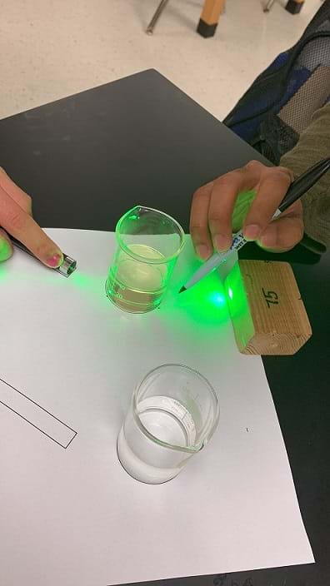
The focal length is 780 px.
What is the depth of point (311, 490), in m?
0.466
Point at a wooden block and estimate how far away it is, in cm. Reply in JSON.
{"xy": [267, 308], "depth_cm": 50.8}
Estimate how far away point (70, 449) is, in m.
0.440
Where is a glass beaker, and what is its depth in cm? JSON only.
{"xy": [167, 423], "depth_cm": 45.5}
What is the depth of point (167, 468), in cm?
43.4
